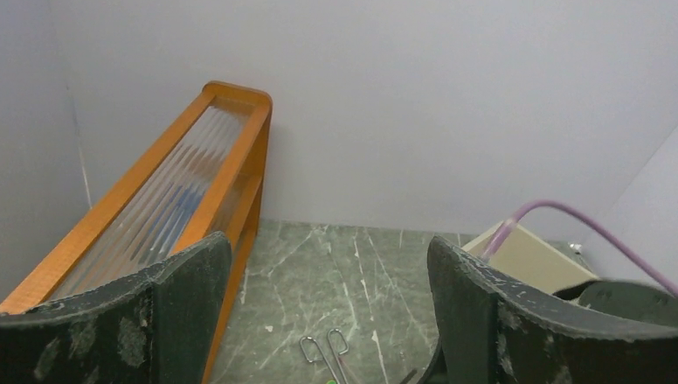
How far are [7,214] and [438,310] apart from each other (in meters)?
0.591

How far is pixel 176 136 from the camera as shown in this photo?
472 millimetres

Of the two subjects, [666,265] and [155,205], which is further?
[666,265]

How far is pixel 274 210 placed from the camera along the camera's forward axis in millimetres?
813

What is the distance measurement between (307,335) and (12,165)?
479 mm

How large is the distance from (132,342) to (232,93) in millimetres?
552

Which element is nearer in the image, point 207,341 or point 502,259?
point 207,341

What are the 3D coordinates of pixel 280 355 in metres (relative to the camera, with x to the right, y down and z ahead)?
(-0.090, 0.251, 0.575)

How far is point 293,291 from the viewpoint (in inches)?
26.72

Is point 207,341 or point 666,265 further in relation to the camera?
point 666,265

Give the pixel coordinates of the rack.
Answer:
[236, 134]

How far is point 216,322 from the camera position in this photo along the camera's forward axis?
0.133m

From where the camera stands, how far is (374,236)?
0.849 m

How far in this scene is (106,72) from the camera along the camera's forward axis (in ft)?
1.981

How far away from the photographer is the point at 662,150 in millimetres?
833

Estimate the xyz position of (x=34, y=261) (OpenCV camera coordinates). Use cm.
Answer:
(-45.9, 10.4, 56.6)

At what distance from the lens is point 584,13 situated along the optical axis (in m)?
0.635

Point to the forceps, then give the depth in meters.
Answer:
(338, 376), 0.568 meters

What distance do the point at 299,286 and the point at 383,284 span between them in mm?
169
